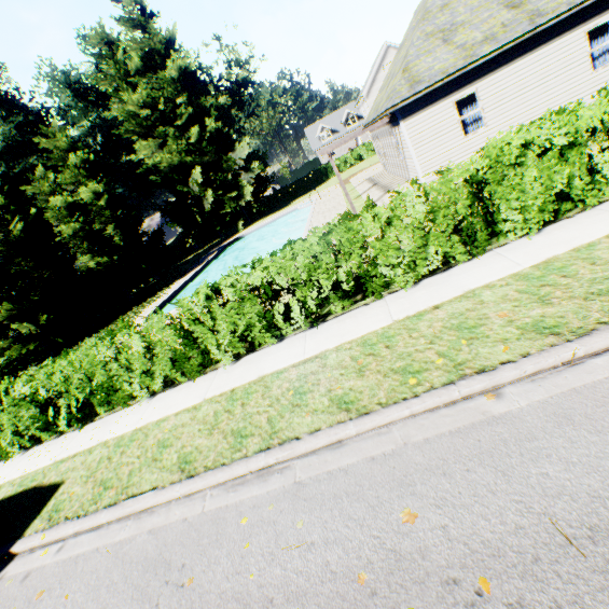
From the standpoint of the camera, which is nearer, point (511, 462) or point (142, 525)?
point (511, 462)

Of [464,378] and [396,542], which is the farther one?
[464,378]

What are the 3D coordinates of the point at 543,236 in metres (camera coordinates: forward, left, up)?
(5.99, -4.26, 1.22)

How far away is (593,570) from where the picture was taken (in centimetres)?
230

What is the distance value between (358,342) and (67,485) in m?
6.00

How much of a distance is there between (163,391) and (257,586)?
229 inches

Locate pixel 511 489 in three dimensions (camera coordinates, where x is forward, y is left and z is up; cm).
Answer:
(295, -176, -156)

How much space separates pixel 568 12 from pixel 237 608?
18775mm

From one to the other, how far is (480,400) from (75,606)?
5236mm

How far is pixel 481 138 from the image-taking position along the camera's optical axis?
13.8 meters

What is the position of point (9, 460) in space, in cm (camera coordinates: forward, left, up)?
(941, 774, -408)

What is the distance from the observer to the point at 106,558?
4648mm

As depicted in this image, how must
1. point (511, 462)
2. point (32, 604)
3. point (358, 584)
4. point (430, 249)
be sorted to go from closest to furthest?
point (358, 584) → point (511, 462) → point (32, 604) → point (430, 249)

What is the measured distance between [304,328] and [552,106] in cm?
1412

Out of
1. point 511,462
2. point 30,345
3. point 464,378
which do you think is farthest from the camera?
point 30,345

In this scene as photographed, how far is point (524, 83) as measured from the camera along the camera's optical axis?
12.9 meters

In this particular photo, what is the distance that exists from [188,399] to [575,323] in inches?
265

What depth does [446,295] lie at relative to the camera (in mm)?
5872

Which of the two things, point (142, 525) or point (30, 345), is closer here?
point (142, 525)

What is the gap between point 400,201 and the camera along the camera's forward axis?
697 cm

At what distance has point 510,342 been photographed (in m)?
4.22

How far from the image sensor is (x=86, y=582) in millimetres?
4458

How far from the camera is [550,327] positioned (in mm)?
4111
